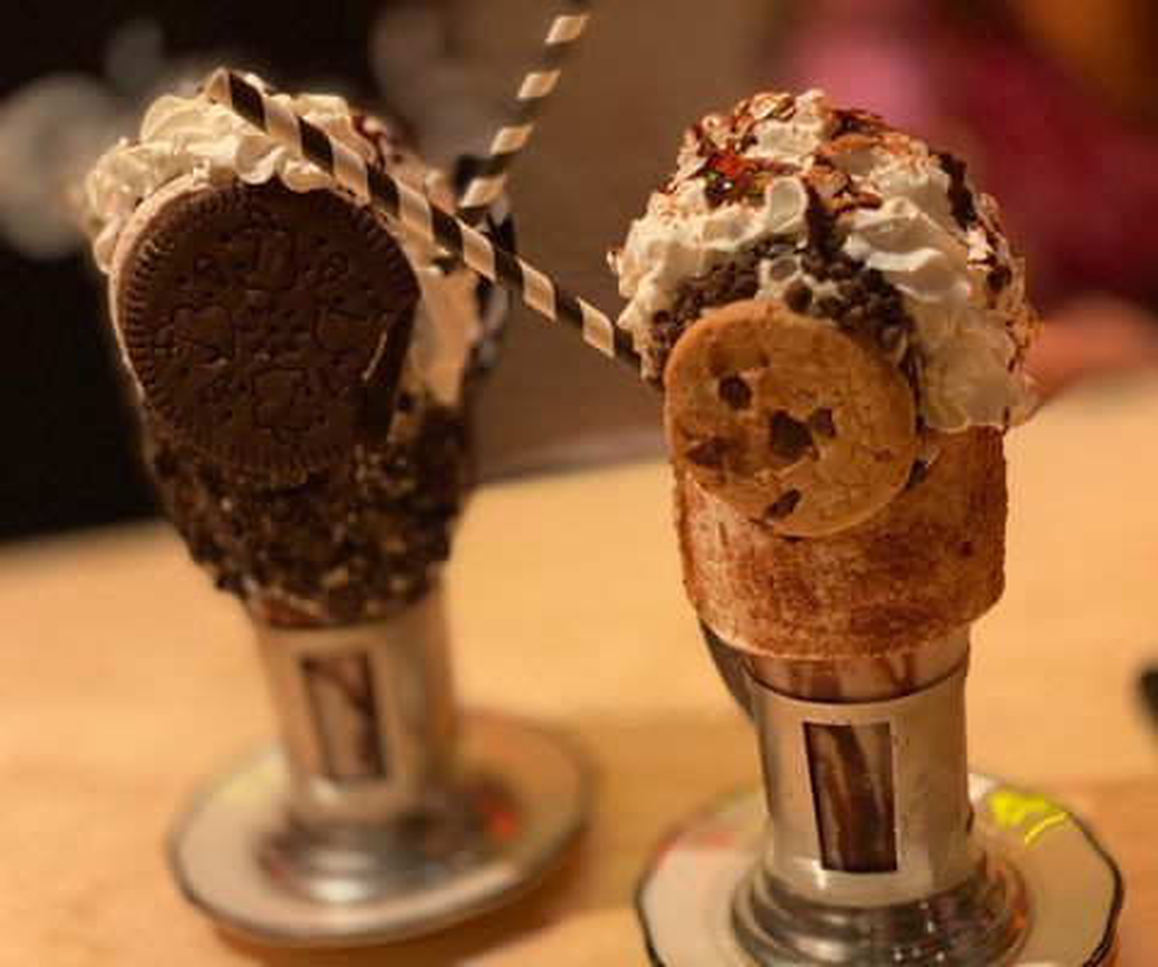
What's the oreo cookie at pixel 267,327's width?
About 99 millimeters
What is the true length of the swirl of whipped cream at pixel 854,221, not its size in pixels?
About 113 millimeters
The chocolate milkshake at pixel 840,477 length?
About 257 millimeters
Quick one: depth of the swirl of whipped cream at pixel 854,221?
About 726 millimeters
